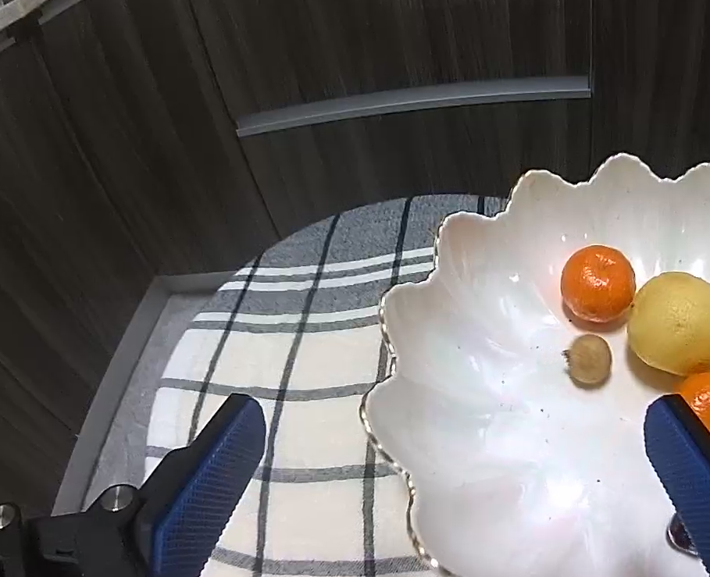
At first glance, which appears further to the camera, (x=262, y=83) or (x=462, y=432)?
(x=262, y=83)

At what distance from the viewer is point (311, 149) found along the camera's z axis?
797 millimetres

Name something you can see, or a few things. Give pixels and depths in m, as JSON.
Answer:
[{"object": "checked cloth", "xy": [272, 343], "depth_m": 0.334}]

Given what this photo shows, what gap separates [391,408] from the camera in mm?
208

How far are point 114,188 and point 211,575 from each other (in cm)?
91.7

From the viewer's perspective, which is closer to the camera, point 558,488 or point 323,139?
point 558,488

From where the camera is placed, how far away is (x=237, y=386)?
31.5 cm

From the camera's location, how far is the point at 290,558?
0.735 ft

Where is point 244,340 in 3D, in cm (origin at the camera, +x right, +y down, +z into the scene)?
(-8.2, 3.7, 34.4)

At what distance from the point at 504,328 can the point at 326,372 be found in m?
0.12

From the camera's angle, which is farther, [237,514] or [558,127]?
[558,127]

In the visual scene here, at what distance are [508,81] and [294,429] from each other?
598mm

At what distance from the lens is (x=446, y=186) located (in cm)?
80.3

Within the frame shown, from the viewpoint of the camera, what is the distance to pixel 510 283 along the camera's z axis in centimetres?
27.4

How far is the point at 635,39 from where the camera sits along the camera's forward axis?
1.768ft

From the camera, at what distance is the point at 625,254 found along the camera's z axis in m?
0.27

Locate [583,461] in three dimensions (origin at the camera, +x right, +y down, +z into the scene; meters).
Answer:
(0.110, 0.089, 0.210)

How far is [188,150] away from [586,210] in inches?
29.97
